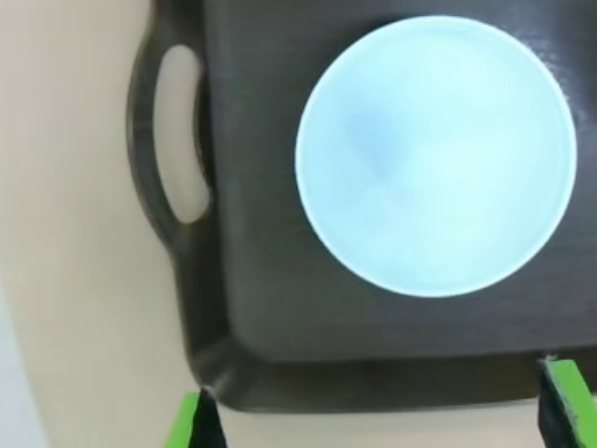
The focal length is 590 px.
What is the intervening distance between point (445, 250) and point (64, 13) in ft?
0.72

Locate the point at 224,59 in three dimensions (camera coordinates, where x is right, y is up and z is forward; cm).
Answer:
(-3.5, 7.7, 27.1)

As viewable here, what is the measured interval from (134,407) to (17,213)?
130 millimetres

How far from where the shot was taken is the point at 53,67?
269mm

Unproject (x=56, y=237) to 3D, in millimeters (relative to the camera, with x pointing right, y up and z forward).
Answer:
(-127, -9, 294)

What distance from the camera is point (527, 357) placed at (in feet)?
1.06

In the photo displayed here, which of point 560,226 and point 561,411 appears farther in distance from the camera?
point 560,226

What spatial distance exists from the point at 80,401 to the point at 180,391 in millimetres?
63

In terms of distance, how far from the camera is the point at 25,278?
30.1 centimetres

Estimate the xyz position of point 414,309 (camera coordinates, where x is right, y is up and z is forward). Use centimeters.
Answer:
(6.2, -4.6, 31.2)

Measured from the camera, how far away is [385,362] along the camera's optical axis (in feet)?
1.05

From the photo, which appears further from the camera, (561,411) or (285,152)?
(285,152)

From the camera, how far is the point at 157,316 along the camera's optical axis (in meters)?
0.31

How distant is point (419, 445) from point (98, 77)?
0.28 m

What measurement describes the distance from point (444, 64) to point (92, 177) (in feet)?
0.59

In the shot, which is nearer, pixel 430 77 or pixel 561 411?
pixel 561 411

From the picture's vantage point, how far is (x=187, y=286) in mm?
305

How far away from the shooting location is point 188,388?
12.74 inches

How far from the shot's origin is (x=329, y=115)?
0.27 m

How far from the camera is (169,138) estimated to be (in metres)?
0.28

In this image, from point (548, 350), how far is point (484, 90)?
0.534 ft
